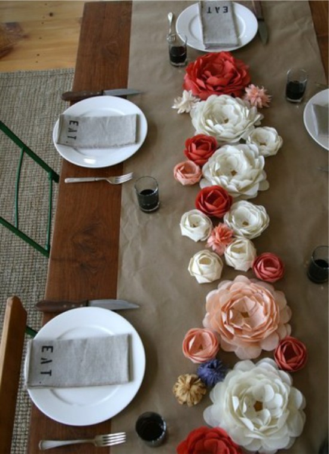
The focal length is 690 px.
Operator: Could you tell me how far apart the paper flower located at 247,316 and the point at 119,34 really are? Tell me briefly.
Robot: Just about 1.03 m.
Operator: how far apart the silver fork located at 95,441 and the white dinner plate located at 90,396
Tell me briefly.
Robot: About 0.10 m apart.
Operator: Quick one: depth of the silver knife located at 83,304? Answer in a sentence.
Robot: The camera is 1.63 m from the silver knife located at 83,304.
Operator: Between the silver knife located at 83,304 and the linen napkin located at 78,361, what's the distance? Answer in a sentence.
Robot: They're about 0.14 m apart.
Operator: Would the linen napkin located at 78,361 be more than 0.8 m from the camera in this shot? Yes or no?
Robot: yes
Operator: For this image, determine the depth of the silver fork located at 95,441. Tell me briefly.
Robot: Roughly 1.47 m.
